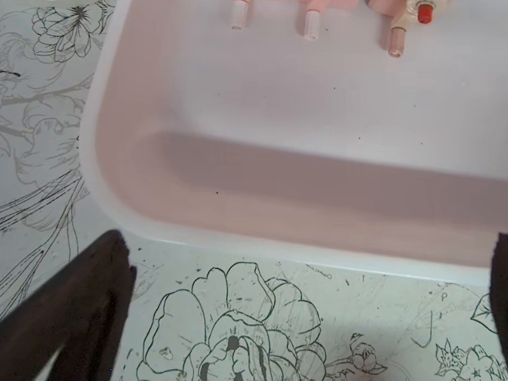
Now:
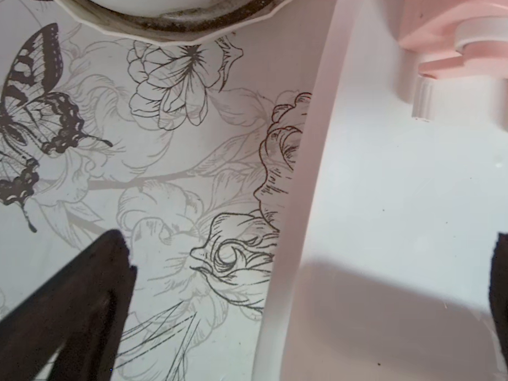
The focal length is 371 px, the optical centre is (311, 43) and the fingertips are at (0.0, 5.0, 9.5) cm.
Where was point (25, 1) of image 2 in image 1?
out of view
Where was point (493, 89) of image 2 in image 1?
[295, 10]
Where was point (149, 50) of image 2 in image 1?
[48, 14]
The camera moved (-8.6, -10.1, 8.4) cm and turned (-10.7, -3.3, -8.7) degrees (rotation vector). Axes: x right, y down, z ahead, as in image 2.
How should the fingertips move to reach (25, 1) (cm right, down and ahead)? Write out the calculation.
Same point in image 1: out of view, so can't triangulate
Depth ≈ 18.4 cm
Right of the camera ≈ -14.2 cm
Down from the camera ≈ -1.9 cm
Offset = (right, down, depth) - fingertips = (-14.2, -1.9, 18.4) - (0.0, 5.0, 9.5) = (-14.2, -6.9, 8.9) cm
If I closed now, would that point be between the fingertips? no
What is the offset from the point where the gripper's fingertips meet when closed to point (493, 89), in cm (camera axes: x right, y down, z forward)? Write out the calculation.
Same point in image 1: (295, 10)
Lens distortion: small
Without the rotation = (295, 10) rotated by (10.7, 3.3, 8.7) degrees = (327, -62)
Disparity in x = 327 - 493 = -166 px
Pixels from centre = 327 - 311 = 16 px
Depth = (focal length × move right - pixels from centre × move ahead) / disparity = (371 × (-8.6) - 16 × 8.4) / (-166) = (-3190.6 - 134.4) / (-166) = -3325 / (-166) = 20.0 cm
Right of the camera ≈ 9.9 cm
Down from the camera ≈ 2.3 cm
Offset = (right, down, depth) - fingertips = (9.9, 2.3, 20.0) - (0.0, 5.0, 9.5) = (9.9, -2.7, 10.5) cm
If I closed now, would that point be between the fingertips? no
